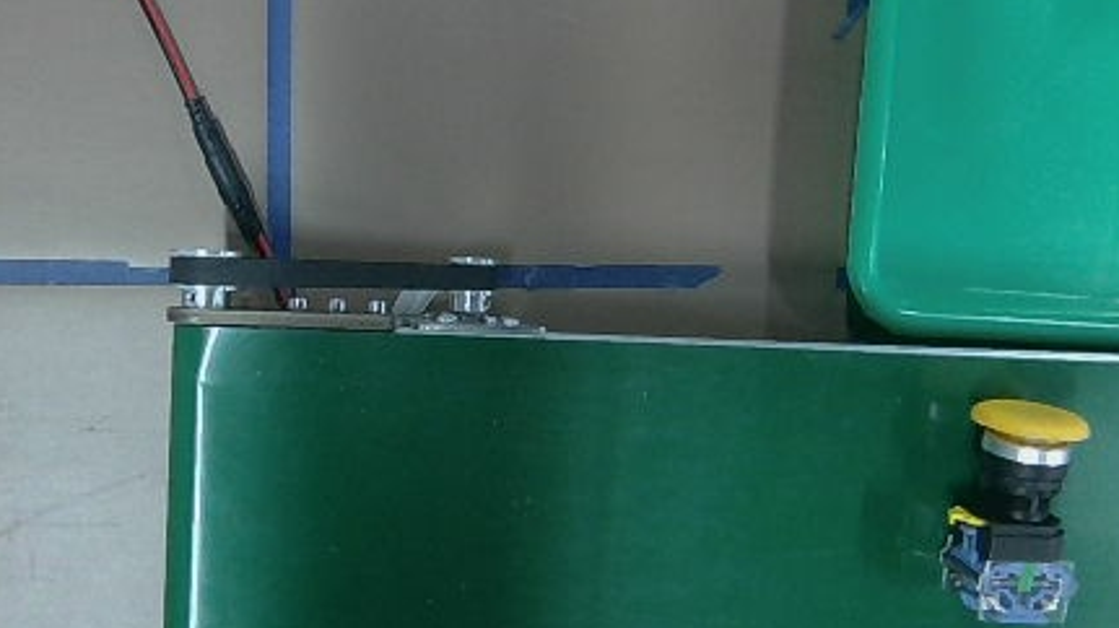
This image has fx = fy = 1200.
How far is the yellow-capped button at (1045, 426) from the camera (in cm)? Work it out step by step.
Real size ~ 4.2 cm
Endpoints: (972, 411), (1089, 435)
Apparent size = sqrt((1089 - 972)**2 + (435 - 411)**2) = 119 px
Distance = focal length * real size / apparent size = 1200 * 4.2 / 119 = 42.4 cm
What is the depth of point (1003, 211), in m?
0.517
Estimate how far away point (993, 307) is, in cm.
50.3
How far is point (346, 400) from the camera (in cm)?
43.1
